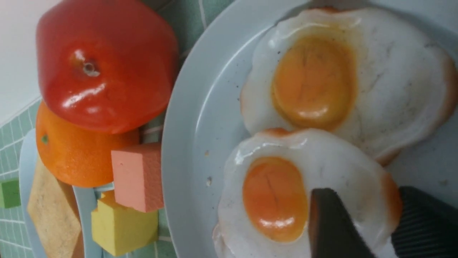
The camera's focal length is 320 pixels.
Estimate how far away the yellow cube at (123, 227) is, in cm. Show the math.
True span ≈ 5.4 cm
Edges: (91, 213), (153, 241)
Apparent span = √((153 - 91)² + (241 - 213)²) = 68 px
Depth = focal length × true span / apparent span = 320 × 5.4 / 68 = 25.4 cm
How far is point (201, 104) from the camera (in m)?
0.20
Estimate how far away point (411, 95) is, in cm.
12.6
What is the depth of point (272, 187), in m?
0.15
